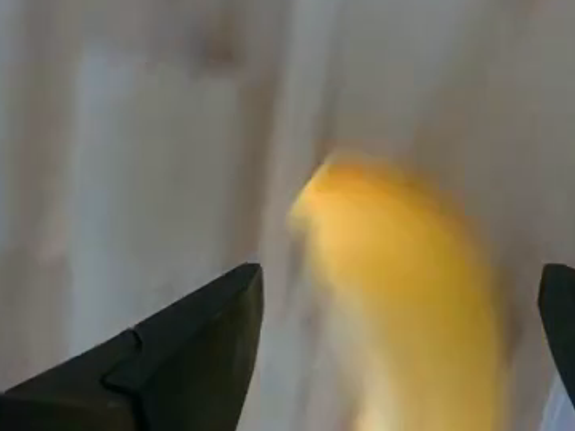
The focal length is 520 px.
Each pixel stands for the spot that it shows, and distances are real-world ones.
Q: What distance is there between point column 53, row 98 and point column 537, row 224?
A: 110 mm
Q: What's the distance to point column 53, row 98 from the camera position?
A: 112 mm
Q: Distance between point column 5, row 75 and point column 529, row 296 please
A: 127 mm
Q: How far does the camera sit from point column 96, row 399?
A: 60 mm
